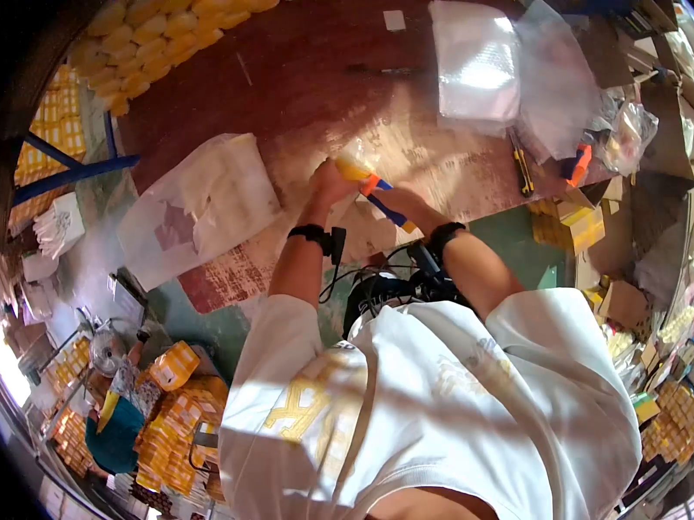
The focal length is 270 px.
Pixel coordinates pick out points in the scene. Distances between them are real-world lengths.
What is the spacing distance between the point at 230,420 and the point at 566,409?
0.329 metres

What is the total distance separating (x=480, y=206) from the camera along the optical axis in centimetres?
66.1

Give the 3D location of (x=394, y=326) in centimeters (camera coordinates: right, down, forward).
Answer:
(6.7, 9.5, 37.0)

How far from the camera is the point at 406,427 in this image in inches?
7.57

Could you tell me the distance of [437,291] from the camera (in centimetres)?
48.7

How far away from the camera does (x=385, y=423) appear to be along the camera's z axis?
20.2cm

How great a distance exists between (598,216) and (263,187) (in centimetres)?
142.2

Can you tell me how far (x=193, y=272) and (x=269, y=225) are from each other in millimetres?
388

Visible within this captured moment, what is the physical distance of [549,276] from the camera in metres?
1.377

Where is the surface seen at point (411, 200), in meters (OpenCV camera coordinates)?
(0.125, -0.118, 0.501)

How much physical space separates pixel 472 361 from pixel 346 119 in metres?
0.605

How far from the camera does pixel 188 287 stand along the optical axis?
2.757 ft

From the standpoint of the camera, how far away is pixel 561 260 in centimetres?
130.5

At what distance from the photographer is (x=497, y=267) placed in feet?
1.124

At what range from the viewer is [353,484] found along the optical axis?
6.12 inches

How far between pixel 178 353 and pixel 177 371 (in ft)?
0.429

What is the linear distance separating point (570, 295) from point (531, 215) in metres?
1.199

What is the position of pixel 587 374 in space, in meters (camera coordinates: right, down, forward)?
(0.236, 0.115, 0.165)
